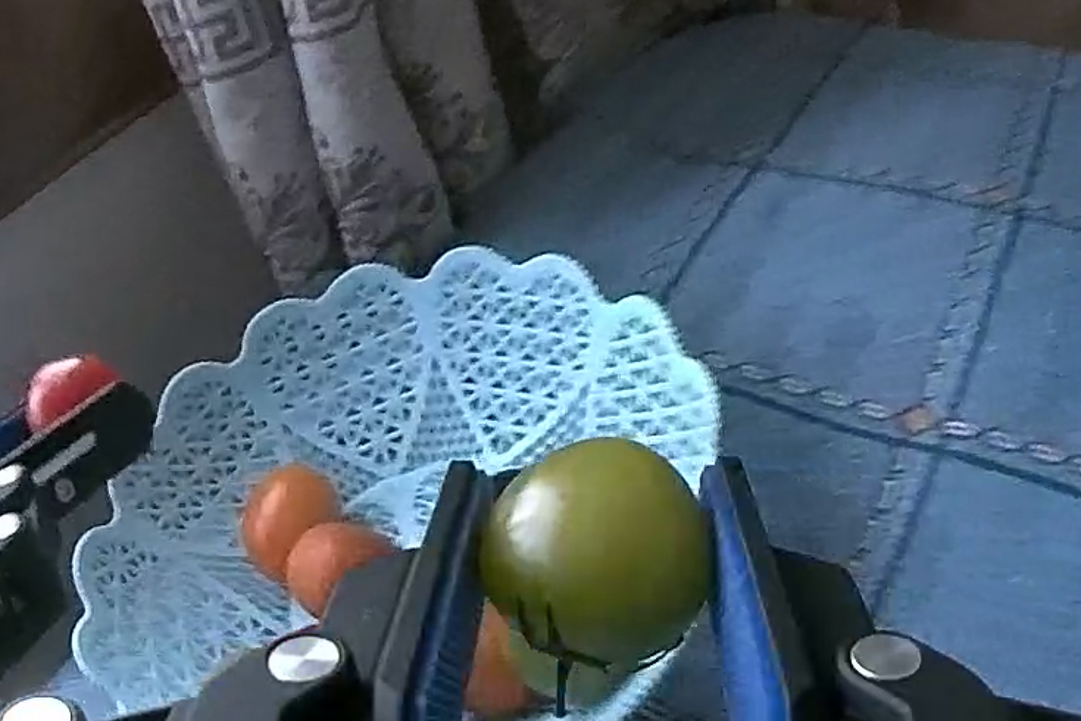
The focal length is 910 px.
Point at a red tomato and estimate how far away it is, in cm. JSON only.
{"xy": [75, 377], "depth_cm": 19.5}
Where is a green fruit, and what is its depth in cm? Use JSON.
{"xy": [599, 536], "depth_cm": 9.9}
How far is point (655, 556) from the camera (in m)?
0.098
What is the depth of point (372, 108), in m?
0.346
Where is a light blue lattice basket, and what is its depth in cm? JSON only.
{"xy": [394, 377], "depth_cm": 34.2}
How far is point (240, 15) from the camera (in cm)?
31.2
